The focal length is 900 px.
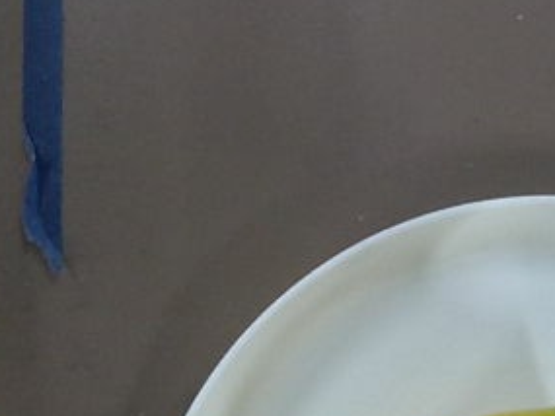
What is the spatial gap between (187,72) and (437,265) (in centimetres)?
7.9

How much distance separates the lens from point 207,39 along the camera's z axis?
0.230 m

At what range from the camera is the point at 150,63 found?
0.232 metres

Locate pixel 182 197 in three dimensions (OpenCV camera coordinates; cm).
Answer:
(-2.4, -0.3, 23.0)

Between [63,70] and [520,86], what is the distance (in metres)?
0.115

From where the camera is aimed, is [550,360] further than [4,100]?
No

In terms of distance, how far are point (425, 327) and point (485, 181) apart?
0.130ft

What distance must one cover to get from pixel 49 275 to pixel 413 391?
0.095 metres

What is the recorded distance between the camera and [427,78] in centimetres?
22.4

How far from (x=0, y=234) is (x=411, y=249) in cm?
10.3

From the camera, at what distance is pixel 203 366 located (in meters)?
0.228

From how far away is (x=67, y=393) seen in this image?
231 mm

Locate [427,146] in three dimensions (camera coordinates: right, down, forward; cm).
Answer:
(3.8, -1.5, 22.4)

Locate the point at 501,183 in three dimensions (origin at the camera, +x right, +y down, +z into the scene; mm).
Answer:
(56, -6, 222)

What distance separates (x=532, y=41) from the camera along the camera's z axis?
22.2cm

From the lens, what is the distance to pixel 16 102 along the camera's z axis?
0.770 ft

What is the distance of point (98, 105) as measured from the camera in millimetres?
233

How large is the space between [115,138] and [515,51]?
4.04 inches

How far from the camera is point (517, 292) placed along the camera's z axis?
21.5 cm
